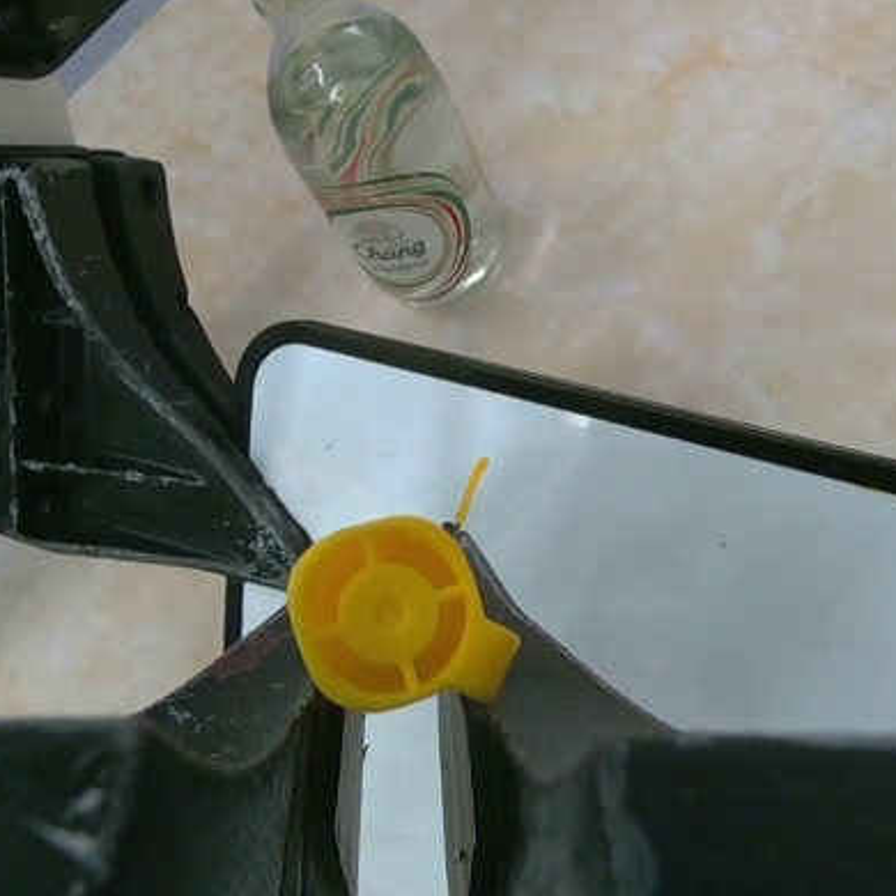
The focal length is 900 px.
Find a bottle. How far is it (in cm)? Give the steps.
Location: (364, 111)
Edges: (286, 150), (438, 74)
Apparent span = √((438 - 286)² + (150 - 74)²) = 170 px
Physical span ≈ 6.2 cm
Depth = focal length × physical span / apparent span = 900 × 6.2 / 170 = 32.8 cm
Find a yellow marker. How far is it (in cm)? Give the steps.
Location: (394, 628)
Edges: (293, 621), (481, 606)
Apparent span = √((481 - 293)² + (621 - 606)²) = 189 px
Physical span ≈ 1.7 cm
Depth = focal length × physical span / apparent span = 900 × 1.7 / 189 = 8.1 cm
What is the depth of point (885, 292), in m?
0.340
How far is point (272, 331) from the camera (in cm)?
23.4
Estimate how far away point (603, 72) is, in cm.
44.2
